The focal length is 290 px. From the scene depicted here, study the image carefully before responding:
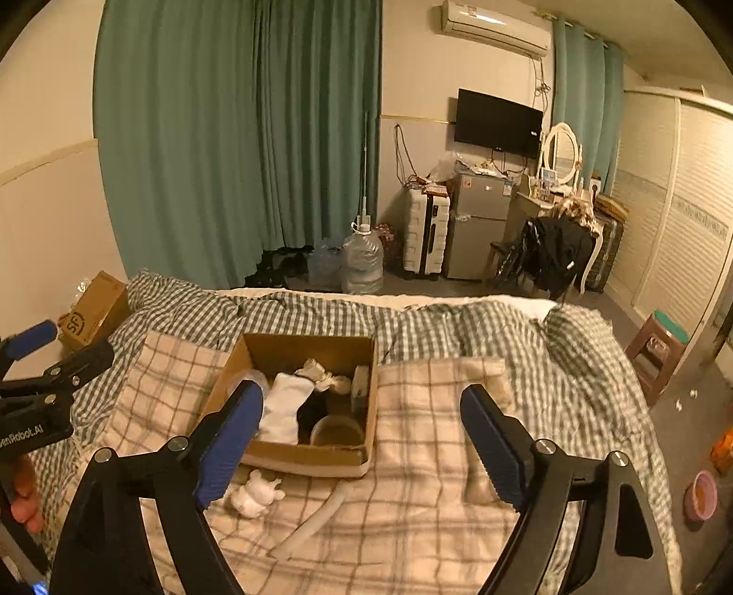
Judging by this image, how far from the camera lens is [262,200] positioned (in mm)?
2173

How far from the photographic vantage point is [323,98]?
1.762 m

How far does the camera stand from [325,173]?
2.100 meters

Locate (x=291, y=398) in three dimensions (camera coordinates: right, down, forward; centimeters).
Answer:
(-10.5, 14.3, 38.4)

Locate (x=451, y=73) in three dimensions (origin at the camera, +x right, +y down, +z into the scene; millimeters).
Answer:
(653, -1721, 1663)

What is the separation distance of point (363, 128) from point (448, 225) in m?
0.977

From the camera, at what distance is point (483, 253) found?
6.787ft

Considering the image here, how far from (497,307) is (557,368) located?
198 mm

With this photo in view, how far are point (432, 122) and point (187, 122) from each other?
1.707 metres

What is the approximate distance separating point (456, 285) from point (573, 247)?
1.029m

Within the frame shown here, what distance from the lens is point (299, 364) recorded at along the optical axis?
47.6 centimetres

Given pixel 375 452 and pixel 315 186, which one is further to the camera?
pixel 315 186

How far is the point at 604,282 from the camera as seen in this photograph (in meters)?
2.078

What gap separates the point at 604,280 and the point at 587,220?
1.448m

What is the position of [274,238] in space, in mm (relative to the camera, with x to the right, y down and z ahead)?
(-777, -507, 2357)

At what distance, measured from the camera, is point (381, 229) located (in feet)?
7.159

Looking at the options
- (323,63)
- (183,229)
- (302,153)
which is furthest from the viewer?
(302,153)

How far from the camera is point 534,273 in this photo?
53.66 inches

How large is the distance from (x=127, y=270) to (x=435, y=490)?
119.3 cm

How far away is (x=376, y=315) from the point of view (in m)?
0.646

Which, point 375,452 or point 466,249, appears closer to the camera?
point 375,452

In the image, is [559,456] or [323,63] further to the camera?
[323,63]

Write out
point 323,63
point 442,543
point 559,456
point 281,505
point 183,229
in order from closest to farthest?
point 559,456 → point 442,543 → point 281,505 → point 183,229 → point 323,63
